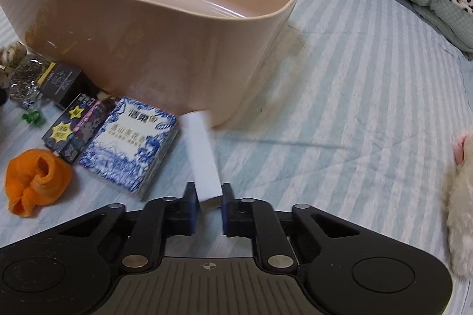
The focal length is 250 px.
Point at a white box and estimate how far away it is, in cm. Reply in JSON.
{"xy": [202, 155], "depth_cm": 13.4}
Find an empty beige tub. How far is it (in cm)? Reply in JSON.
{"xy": [158, 32], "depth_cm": 10.7}
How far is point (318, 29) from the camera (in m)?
0.280
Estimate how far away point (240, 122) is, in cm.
19.3
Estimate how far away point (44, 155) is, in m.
0.130
